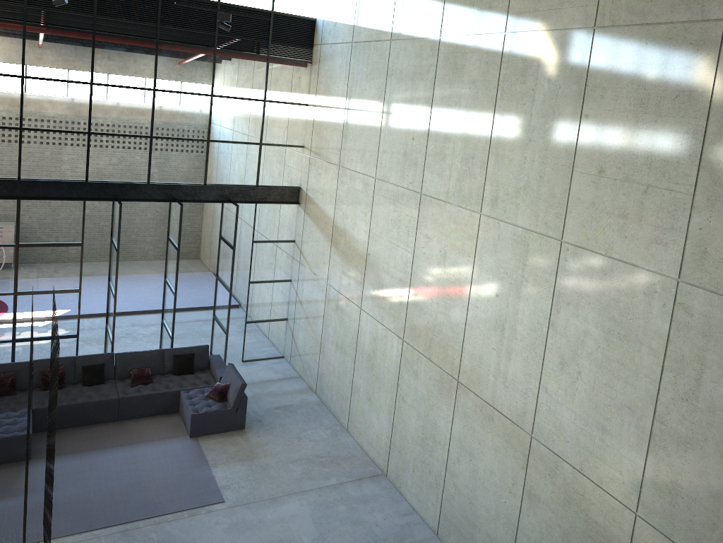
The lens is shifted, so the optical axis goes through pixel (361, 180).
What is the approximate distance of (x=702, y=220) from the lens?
17.6ft

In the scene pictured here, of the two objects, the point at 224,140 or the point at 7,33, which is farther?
the point at 224,140

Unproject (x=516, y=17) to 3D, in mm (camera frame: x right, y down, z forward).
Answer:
(1879, -1980, 7511)

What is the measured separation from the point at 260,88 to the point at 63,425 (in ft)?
22.8

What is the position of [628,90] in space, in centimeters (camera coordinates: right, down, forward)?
(262, -88, 607)

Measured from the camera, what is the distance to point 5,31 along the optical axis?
10323mm

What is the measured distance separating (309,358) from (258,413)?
1634mm

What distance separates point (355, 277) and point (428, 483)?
138 inches

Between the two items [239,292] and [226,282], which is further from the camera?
[239,292]

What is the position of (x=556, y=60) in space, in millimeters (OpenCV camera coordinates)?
(2173, -1344, 6922)

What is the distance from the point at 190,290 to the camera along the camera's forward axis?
17.3 metres

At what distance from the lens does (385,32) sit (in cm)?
1027

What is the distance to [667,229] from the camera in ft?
18.5

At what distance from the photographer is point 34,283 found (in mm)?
11174

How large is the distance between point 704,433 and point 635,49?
3.51m

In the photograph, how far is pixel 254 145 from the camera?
12.7m

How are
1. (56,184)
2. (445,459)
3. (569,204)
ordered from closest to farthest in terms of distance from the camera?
(569,204)
(445,459)
(56,184)

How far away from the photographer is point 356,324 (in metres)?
10.9

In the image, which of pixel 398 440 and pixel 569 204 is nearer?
pixel 569 204

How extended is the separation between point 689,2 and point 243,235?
12954mm

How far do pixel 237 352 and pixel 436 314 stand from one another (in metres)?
6.60

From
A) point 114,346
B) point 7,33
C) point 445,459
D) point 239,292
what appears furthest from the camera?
point 239,292

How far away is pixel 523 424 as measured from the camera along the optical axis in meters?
7.18
